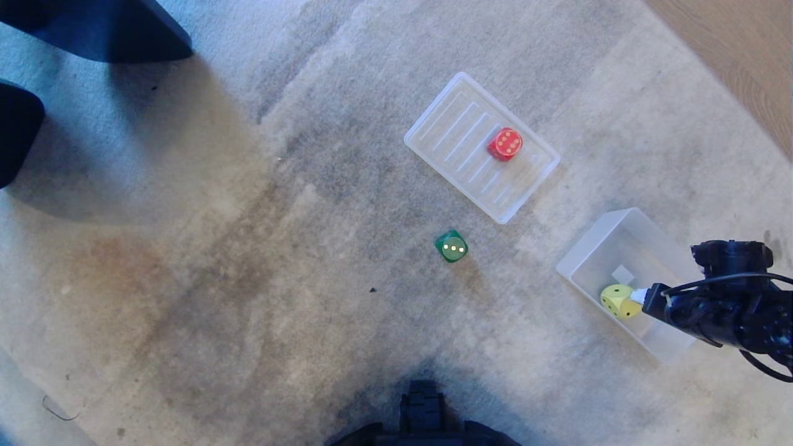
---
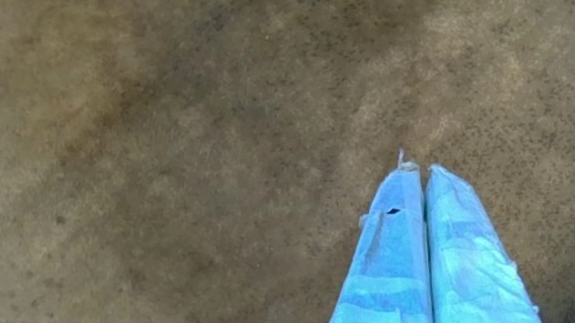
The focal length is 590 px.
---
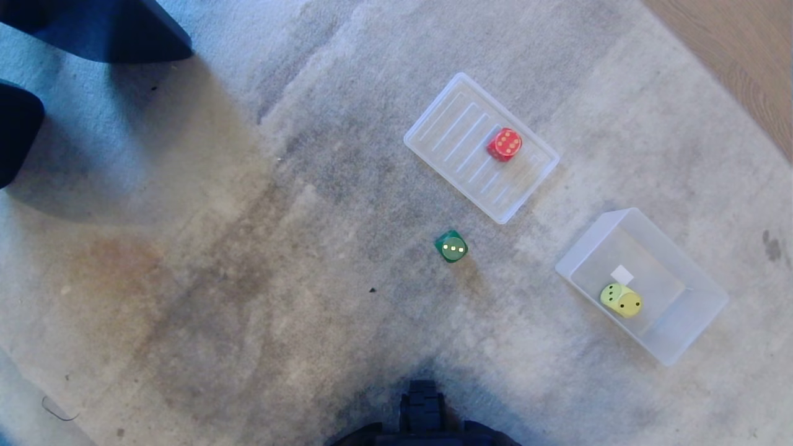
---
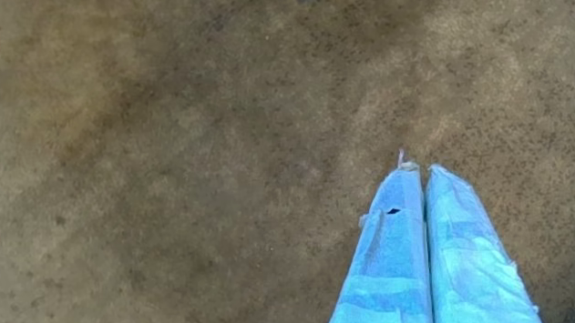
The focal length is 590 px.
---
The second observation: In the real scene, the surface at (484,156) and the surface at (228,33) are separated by ten inches, point to point.
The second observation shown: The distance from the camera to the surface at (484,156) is twenty inches.
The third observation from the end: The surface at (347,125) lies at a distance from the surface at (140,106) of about seven inches.
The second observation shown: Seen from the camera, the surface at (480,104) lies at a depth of twenty inches.
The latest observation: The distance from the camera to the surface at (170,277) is twenty-two inches.
